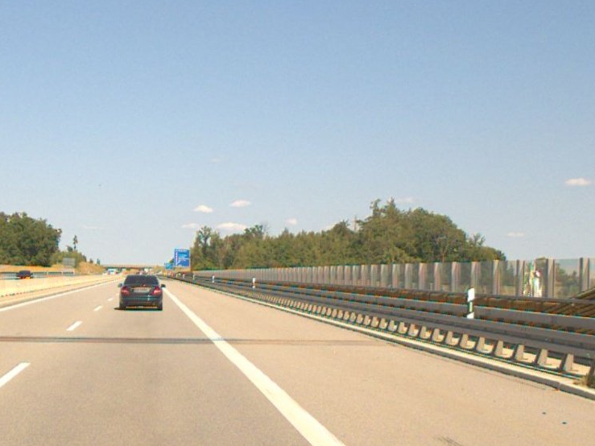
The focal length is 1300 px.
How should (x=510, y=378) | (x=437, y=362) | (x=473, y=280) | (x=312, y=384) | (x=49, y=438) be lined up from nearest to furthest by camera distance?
(x=49, y=438), (x=312, y=384), (x=510, y=378), (x=437, y=362), (x=473, y=280)

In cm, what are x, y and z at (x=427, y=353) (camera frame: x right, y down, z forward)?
(251, 242, 2547)

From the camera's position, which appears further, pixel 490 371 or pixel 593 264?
pixel 593 264

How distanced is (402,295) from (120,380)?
21.9 meters

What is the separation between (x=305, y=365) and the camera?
21513 mm

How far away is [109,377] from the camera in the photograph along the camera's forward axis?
18.9m

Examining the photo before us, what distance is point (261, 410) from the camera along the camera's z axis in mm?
14678

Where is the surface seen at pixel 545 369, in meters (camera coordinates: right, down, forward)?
(3.78, 2.15, 20.27)

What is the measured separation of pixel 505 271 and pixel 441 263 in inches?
241

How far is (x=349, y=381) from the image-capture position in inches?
739

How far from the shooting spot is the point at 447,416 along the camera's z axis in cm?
1430

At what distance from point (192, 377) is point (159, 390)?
2.01 metres

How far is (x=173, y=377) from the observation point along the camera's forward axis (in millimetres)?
18970

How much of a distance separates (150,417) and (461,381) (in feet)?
20.7

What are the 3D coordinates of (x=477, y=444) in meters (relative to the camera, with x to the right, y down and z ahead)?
(1.64, 1.94, 12.05)

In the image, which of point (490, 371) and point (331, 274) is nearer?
point (490, 371)

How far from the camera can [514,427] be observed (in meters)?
13.3

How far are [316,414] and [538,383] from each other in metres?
5.52

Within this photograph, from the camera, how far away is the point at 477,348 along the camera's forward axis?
83.4 feet

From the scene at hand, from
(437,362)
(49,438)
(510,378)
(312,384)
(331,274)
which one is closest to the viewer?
(49,438)

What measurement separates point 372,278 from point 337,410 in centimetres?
3084

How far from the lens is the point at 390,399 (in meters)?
15.9
